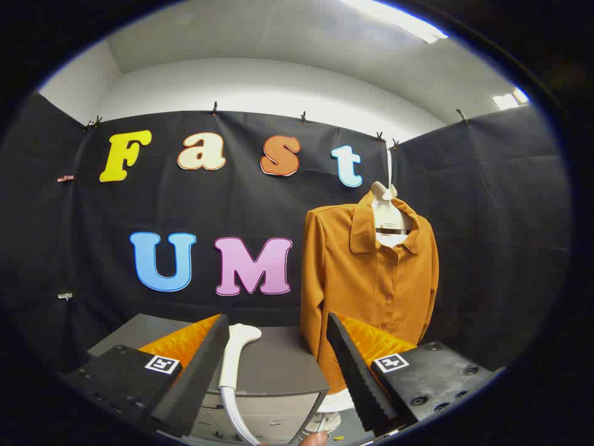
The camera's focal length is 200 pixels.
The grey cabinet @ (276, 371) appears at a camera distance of 0.33 meters.
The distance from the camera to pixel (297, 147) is 1.04 meters.
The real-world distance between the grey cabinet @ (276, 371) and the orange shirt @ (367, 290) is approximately 0.31 meters.
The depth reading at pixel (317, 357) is 0.39 meters.
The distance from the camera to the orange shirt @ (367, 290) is 0.45 meters.
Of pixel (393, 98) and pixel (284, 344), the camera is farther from pixel (393, 98).
